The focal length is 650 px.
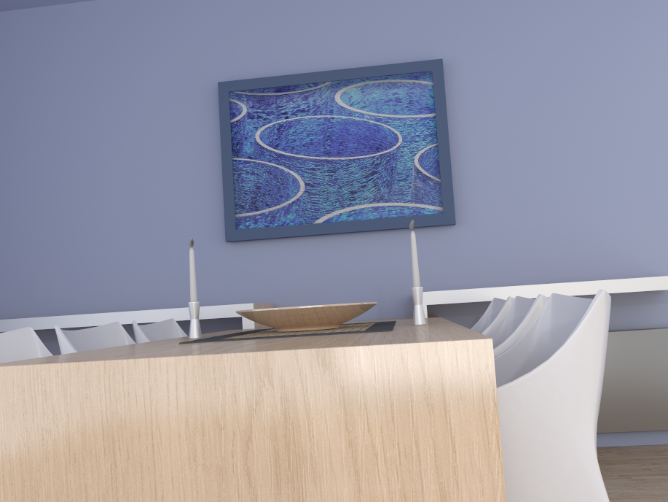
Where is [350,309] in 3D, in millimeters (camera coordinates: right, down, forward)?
(52, 187, 2085)

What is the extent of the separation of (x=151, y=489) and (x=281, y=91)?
2.74m

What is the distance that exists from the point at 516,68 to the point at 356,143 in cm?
96

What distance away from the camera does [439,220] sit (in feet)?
11.2

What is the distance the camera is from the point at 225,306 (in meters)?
3.13

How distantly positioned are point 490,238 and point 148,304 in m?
1.93

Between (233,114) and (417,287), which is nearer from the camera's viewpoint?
(417,287)

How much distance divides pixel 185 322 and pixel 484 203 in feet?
5.82

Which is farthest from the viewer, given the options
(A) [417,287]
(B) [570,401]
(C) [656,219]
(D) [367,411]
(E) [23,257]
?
(E) [23,257]

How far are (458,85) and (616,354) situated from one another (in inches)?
64.4

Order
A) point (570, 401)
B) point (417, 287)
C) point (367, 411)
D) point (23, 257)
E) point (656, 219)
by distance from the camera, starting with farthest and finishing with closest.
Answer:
point (23, 257), point (656, 219), point (417, 287), point (570, 401), point (367, 411)

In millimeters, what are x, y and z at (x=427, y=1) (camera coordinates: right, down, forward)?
(520, -1386, 3604)

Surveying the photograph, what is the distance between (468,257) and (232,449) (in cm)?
248

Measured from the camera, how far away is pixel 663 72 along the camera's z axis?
3.43 meters

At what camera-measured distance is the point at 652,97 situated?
11.2 ft

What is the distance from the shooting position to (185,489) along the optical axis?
1.18 m

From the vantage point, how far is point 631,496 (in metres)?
2.48

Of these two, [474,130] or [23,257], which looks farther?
[23,257]

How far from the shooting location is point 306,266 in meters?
3.56

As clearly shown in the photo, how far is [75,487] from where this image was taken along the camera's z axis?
1208mm

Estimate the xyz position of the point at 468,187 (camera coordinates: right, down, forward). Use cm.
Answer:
(73, -34, 349)

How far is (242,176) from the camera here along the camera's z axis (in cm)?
357
